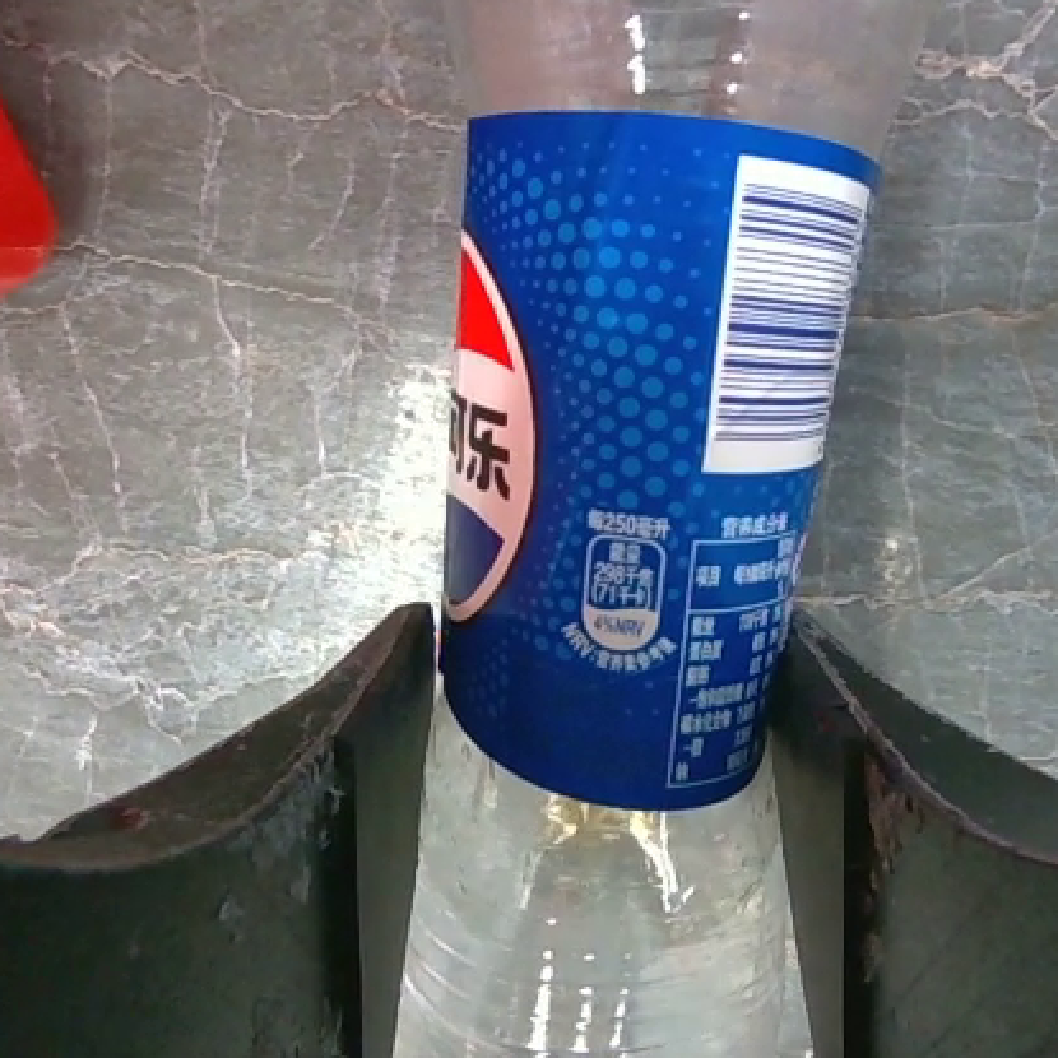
(1) Does the width of the blue label seen at x=661, y=263 fall short of 3 cm? Write 1 for yes and 0 for no.
Solution: 0
(2) The blue label seen at x=661, y=263 doesn't move. Which direction in the frame, up or down, does the bottle seen at x=684, y=67 have to travel to reach it?
Solution: down
